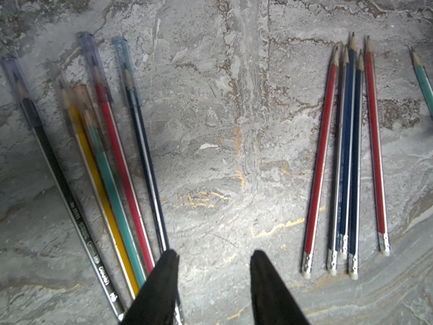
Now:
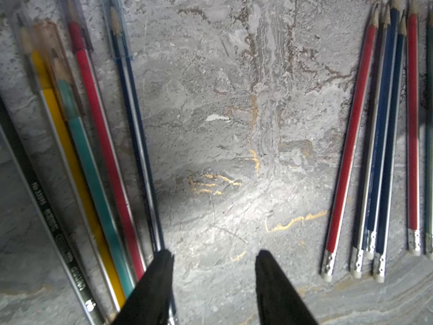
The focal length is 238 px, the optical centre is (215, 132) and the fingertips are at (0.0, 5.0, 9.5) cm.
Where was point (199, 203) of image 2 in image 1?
[196, 214]
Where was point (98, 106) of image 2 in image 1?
[116, 142]
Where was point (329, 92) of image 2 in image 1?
[300, 120]
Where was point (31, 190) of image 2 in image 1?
[69, 208]
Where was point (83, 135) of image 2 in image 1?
[106, 165]
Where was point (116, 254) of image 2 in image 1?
[132, 256]
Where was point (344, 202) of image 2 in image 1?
[317, 210]
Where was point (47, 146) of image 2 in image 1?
[80, 175]
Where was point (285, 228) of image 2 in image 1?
[269, 233]
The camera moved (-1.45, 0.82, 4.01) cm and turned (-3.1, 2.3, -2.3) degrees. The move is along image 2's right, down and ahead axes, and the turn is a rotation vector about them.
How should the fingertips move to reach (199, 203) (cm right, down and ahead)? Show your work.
In image 1: (196, 214)
Lens distortion: small
Corrected for the turn = (196, 214) rotated by (3.1, -2.3, 2.3) degrees = (184, 199)
Parallax in x = 184 - 199 = -15 px
Pixels from centre = 184 - 215 = -31 px
Depth = (focal length * move right - pixels from centre * move ahead) / parallax = (238 * (-1.45) - (-31) * 4.01) / (-15) = (-345.1 - (-124.31)) / (-15) = -220.79 / (-15) = 14.7 cm
Right of the camera ~ -1.0 cm
Down from the camera ~ 4.1 cm
From the fingertips = (right, down, depth) - fingertips = (-1.0, 4.1, 14.7) - (0.0, 5.0, 9.5) = (-1.0, -0.9, 5.2) cm
Would the fingertips close on that exact spot? no
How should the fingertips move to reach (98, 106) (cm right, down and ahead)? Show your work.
In image 1: (116, 142)
Lens distortion: small, but non-square pixels can throw off triangulation
Estimated depth ~ 12.7 cm
Right of the camera = (x - centre x) * depth / focal length = (98 - 215) * 12.7 / 238 = -6.2 cm
Down from the camera = (y - centre y) * depth / focal length = (106 - 132) * 12.7 / 238 = -1.4 cm
From the fingertips = (right, down, depth) - fingertips = (-6.2, -1.4, 12.7) - (0.0, 5.0, 9.5) = (-6.2, -6.4, 3.2) cm
Would the fingertips close on that exact spot? no
